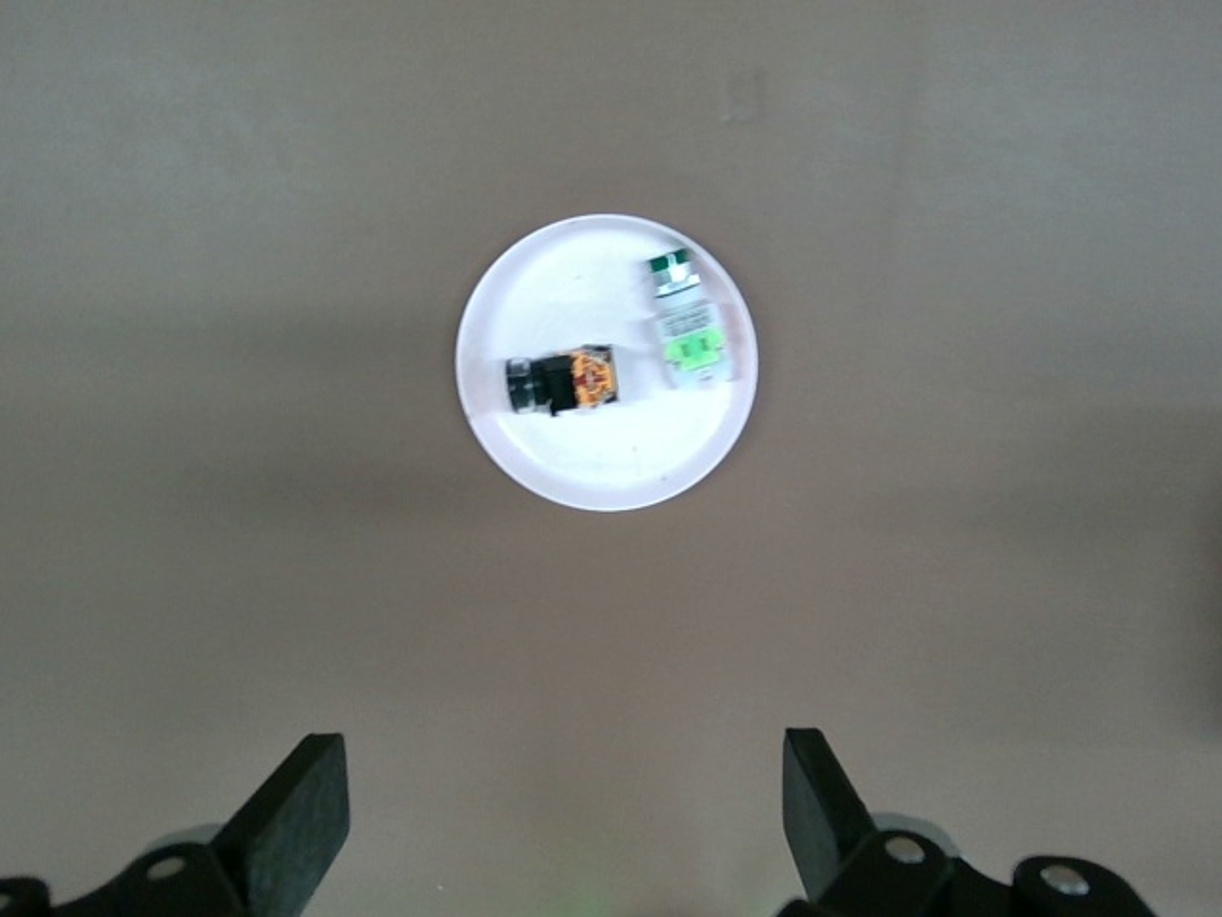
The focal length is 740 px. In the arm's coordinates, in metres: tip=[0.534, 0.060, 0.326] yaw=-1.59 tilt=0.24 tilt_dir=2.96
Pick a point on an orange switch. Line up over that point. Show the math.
Orange switch: at (568, 383)
Where the gripper would land: (619, 398)
Offset right in the image ≈ -0.030 m
Offset up in the image ≈ 0.016 m
Image right, in the arm's axes = (cos(yaw), sin(yaw)) = (cos(-1.59), sin(-1.59)) = (-0.019, -1.000)
Image up, in the arm's axes = (-sin(yaw), cos(yaw)) = (1.000, -0.019)
Move = offset right · image right + offset up · image up = -0.030 · (-0.019, -1.000) + 0.016 · (1.000, -0.019) = (0.017, 0.030) m
New position = tip + move = (0.534, 0.060) + (0.017, 0.030) = (0.551, 0.090) m
Length of the move = √(0.017² + 0.030²) = 0.034 m
Lined up to begin with (within 0.02 m)? 0.034 ≥ 0.02, so no
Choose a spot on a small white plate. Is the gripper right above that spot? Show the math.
Small white plate: at (590, 459)
Where the gripper would land: (619, 398)
Offset right in the image ≈ -0.020 m
Offset up in the image ≈ -0.040 m
Image right, in the arm's axes = (cos(yaw), sin(yaw)) = (cos(-1.59), sin(-1.59)) = (-0.019, -1.000)
Image up, in the arm's axes = (-sin(yaw), cos(yaw)) = (1.000, -0.019)
Move = offset right · image right + offset up · image up = -0.020 · (-0.019, -1.000) + (-0.040) · (1.000, -0.019) = (-0.040, 0.021) m
New position = tip + move = (0.534, 0.060) + (-0.040, 0.021) = (0.494, 0.081) m
Length of the move = √((-0.040)² + 0.021²) = 0.045 m
Lined up (within 0.02 m)? 0.045 ≥ 0.02, so no
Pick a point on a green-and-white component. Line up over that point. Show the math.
Green-and-white component: at (690, 329)
Where the gripper would land: (619, 398)
Offset right in the image ≈ 0.043 m
Offset up in the image ≈ 0.048 m
Image right, in the arm's axes = (cos(yaw), sin(yaw)) = (cos(-1.59), sin(-1.59)) = (-0.019, -1.000)
Image up, in the arm's axes = (-sin(yaw), cos(yaw)) = (1.000, -0.019)
Move = offset right · image right + offset up · image up = 0.043 · (-0.019, -1.000) + 0.048 · (1.000, -0.019) = (0.047, -0.044) m
New position = tip + move = (0.534, 0.060) + (0.047, -0.044) = (0.581, 0.016) m
Length of the move = √(0.047² + (-0.044)²) = 0.064 m
Lined up to begin with (within 0.02 m)? 0.064 ≥ 0.02, so no
